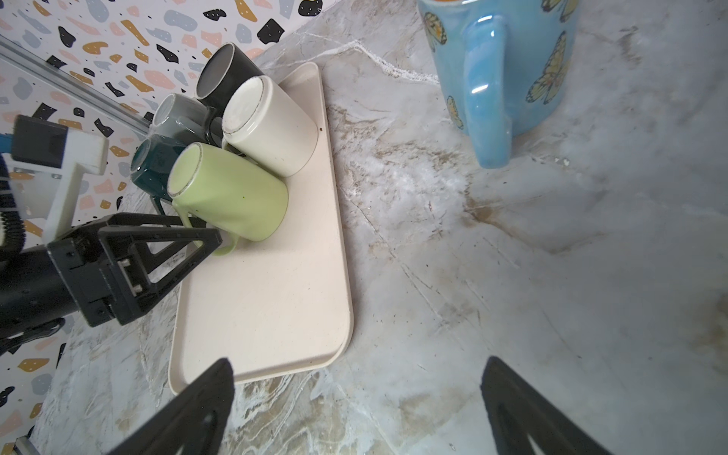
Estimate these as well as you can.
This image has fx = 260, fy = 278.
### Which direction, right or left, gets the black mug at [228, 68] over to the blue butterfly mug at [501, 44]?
right

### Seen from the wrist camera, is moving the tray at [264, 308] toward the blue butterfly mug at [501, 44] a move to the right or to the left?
right

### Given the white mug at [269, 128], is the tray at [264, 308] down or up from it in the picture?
down

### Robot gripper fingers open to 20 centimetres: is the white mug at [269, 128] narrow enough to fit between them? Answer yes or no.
yes

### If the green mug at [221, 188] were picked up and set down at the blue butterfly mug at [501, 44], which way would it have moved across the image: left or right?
right

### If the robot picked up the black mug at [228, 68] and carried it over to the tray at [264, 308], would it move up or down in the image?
down

